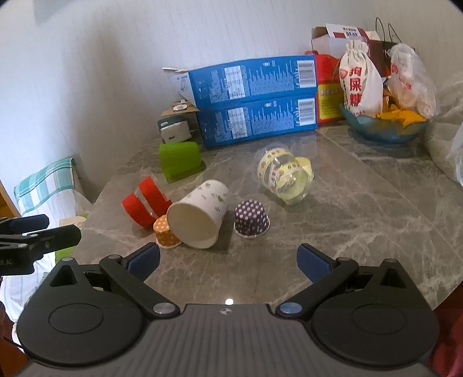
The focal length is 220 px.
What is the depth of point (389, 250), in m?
0.204
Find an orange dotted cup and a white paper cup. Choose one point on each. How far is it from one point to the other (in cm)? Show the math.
Orange dotted cup: pixel (165, 232), depth ≈ 28.3 cm
White paper cup: pixel (200, 215), depth ≈ 25.1 cm
Gap in the image plane ≈ 5.9 cm
Depth gap = 28.3 − 25.1 = 3.2 cm
Straight-line distance = √(gap in the image plane² + depth gap²) = √(5.9² + 3.2²) = 6.7 cm
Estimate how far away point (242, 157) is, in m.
0.476
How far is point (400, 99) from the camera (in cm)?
33.8
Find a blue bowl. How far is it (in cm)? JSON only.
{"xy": [385, 128], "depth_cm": 35.1}
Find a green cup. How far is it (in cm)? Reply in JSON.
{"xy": [180, 158], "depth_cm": 44.1}
